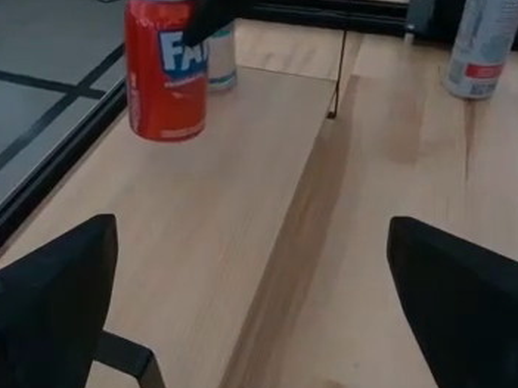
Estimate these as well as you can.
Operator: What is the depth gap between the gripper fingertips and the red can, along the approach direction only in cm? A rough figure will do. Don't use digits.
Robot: Twenty-six centimetres.
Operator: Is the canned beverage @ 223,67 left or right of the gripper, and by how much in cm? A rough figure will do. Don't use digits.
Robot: Left: one centimetre.
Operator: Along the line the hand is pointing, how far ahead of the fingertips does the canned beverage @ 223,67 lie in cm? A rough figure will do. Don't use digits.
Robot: Forty-one centimetres.
